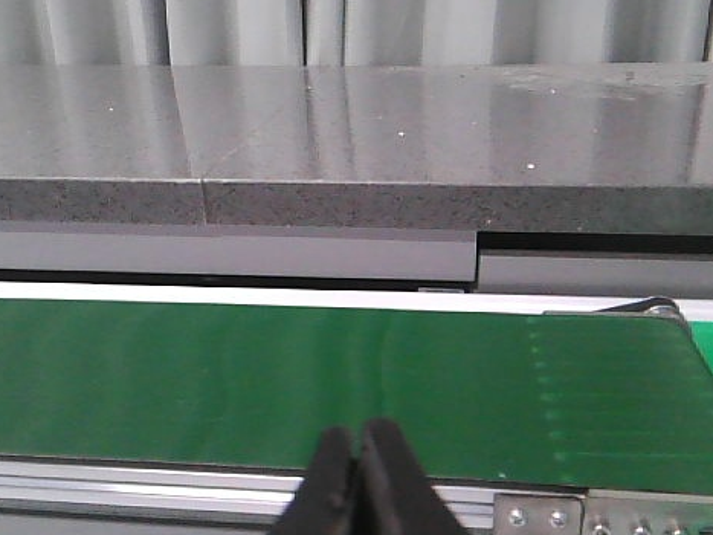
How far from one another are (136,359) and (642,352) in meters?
0.268

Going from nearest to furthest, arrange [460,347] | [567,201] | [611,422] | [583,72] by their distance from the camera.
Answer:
[611,422], [460,347], [567,201], [583,72]

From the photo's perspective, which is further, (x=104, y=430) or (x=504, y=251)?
(x=504, y=251)

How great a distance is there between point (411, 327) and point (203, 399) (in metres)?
0.124

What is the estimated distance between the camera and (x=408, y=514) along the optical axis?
0.280 feet

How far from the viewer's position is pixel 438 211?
0.599 meters

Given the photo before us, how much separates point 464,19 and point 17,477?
40.11 inches

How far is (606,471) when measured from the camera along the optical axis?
0.990ft

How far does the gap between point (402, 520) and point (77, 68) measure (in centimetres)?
131.2

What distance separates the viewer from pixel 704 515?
28.2 centimetres

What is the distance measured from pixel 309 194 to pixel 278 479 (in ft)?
1.078

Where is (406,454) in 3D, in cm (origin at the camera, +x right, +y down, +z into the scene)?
(0.7, 2.5, 9.9)

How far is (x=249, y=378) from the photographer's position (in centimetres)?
38.2

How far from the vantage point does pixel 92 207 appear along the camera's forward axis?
641 millimetres

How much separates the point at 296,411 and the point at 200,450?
4.8 centimetres

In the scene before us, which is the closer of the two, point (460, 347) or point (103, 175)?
point (460, 347)

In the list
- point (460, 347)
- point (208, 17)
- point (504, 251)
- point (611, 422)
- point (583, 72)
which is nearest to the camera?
point (611, 422)

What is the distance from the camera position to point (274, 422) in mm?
346

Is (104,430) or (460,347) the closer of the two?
(104,430)

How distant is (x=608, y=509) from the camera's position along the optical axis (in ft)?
0.947

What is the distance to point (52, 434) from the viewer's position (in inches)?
13.58

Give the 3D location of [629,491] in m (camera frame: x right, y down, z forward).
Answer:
(0.106, 0.087, 0.290)

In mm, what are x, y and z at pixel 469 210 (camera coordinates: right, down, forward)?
(90, -46, 594)
